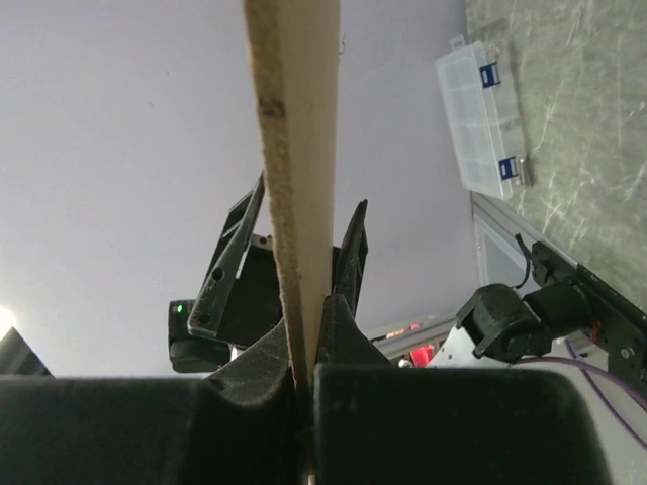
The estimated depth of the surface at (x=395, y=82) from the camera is 65.2 cm.
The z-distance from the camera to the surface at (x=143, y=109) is 62.1 cm.
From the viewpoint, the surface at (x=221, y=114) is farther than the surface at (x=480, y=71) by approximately 12.1 cm.
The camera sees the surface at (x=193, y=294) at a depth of 79.0 cm.
